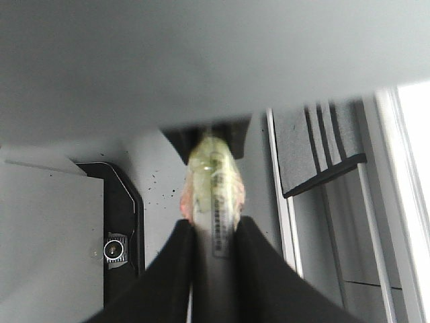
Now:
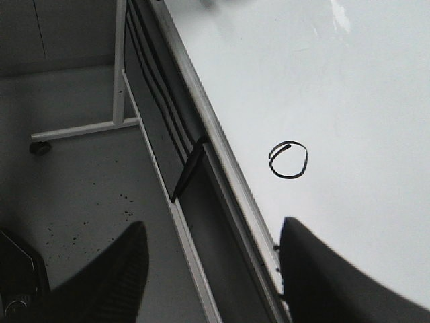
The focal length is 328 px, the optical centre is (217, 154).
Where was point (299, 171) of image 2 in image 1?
out of view
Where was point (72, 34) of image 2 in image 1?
out of view
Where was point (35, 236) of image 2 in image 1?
[140, 179]
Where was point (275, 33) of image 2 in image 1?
out of view
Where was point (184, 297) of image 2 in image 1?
hidden
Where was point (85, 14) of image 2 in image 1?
out of view
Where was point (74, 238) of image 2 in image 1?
[173, 191]
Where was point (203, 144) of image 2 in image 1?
[359, 165]
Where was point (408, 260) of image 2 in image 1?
out of view
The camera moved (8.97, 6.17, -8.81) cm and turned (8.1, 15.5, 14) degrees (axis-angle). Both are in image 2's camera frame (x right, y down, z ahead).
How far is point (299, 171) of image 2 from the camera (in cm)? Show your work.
Match in image 1: out of view, so can't triangulate
Depth ≈ 34.0 cm
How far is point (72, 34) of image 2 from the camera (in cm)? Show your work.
Match in image 1: out of view, so can't triangulate
Depth ≈ 118.7 cm
